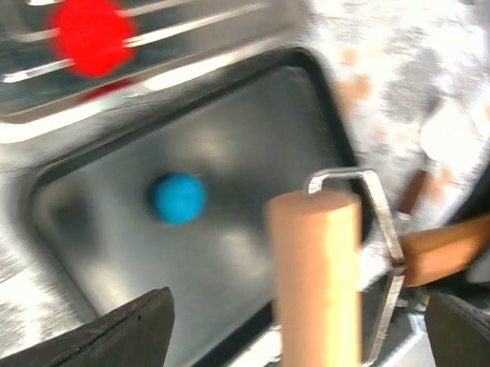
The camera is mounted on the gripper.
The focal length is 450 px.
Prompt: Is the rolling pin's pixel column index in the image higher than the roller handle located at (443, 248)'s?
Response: no

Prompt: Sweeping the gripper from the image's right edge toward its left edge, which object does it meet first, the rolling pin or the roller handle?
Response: the roller handle

